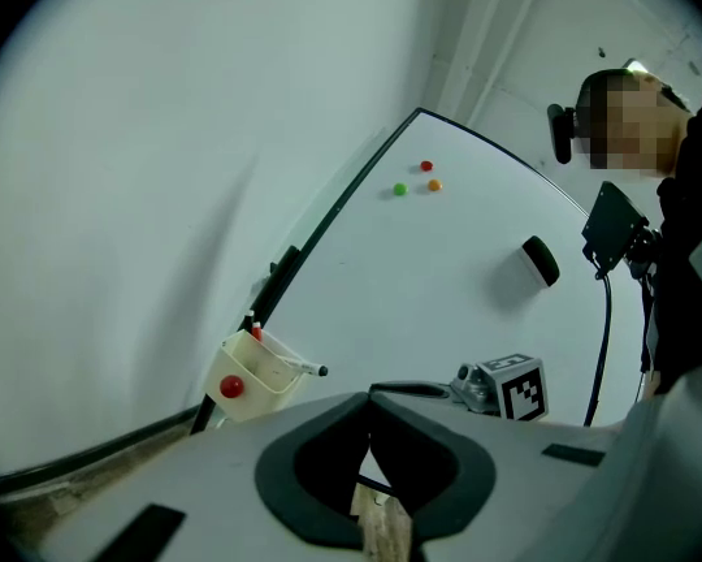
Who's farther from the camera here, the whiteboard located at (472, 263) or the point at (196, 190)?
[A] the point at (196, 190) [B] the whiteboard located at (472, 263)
[A]
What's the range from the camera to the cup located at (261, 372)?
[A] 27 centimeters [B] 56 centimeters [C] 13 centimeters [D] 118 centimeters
[A]
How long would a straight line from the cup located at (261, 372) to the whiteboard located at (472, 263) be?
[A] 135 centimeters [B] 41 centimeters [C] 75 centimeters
[B]
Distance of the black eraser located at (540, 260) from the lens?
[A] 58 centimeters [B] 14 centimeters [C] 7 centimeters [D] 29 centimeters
[D]
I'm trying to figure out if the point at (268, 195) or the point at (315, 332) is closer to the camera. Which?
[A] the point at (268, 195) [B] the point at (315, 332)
[B]
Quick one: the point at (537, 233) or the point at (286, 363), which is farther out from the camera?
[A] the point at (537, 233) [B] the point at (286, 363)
[A]
